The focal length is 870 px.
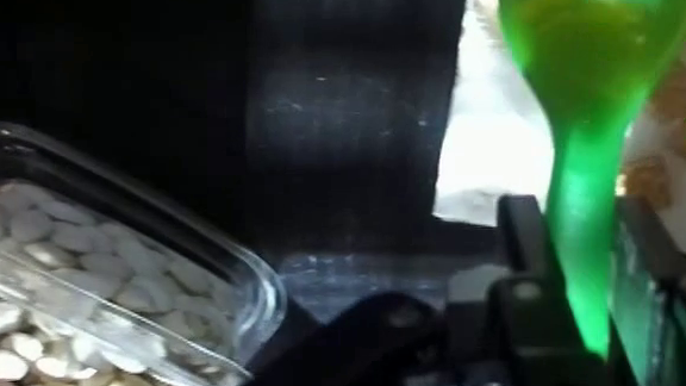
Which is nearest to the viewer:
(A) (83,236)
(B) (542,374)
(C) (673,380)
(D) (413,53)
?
(B) (542,374)

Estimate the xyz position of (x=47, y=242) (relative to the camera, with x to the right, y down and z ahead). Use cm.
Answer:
(-9.3, 1.5, 28.7)

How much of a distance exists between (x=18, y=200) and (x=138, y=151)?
0.041m

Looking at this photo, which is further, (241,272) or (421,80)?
(241,272)

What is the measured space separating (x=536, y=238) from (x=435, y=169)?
15.2cm

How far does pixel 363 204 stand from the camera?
0.307 meters

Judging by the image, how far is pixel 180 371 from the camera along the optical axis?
0.912 ft

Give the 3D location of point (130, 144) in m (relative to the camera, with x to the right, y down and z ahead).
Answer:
(-0.071, -0.017, 0.302)

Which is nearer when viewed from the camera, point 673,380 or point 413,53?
point 673,380

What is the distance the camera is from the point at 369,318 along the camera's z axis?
0.395 ft

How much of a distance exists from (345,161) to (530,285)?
0.575 ft

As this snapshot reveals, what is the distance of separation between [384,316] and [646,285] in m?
0.046

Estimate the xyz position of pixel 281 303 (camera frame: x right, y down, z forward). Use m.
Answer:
(-0.022, 0.041, 0.331)

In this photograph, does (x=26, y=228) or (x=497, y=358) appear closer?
(x=497, y=358)

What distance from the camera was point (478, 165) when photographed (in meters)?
0.294

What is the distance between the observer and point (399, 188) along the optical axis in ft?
0.993

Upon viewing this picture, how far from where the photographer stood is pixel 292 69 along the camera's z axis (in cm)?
28.3

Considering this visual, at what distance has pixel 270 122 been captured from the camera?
293 millimetres

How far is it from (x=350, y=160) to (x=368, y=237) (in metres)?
0.032

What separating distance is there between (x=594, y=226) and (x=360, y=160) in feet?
0.478

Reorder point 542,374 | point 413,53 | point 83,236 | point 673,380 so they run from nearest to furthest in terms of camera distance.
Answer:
point 542,374
point 673,380
point 413,53
point 83,236

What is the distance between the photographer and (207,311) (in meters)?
0.303

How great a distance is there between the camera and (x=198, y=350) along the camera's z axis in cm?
28.3
